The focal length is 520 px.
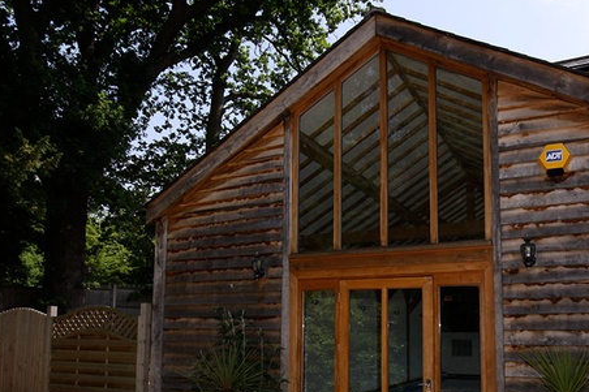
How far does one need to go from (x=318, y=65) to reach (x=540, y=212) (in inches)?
141

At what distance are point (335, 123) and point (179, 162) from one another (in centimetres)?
1279

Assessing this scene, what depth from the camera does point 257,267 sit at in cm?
720

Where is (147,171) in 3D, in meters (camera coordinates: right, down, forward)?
(-4.95, -0.75, 18.56)

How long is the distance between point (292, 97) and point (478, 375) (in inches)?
173

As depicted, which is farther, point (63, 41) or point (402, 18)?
point (63, 41)

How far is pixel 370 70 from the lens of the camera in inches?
289

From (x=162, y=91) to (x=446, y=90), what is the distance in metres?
15.9

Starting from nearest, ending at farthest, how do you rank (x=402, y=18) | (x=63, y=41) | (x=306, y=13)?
(x=402, y=18), (x=63, y=41), (x=306, y=13)

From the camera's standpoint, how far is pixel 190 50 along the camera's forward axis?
18.3 m

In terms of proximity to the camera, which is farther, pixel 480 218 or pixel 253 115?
pixel 253 115

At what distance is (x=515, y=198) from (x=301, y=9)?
44.6 ft

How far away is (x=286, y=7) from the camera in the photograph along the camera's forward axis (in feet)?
57.5

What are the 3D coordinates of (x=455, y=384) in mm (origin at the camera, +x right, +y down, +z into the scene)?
(1907, 2229, 5832)

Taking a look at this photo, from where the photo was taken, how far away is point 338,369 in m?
6.46

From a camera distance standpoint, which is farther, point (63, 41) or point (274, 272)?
point (63, 41)

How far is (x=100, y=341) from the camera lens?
325 inches

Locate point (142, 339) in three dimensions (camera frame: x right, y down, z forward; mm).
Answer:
(-2281, 2183, 7869)

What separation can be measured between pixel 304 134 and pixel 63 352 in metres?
5.35

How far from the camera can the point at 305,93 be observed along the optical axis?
7464 millimetres

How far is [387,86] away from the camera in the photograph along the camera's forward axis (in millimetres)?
7163

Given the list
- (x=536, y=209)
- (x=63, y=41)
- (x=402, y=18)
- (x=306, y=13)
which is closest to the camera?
(x=536, y=209)

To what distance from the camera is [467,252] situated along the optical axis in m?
5.87
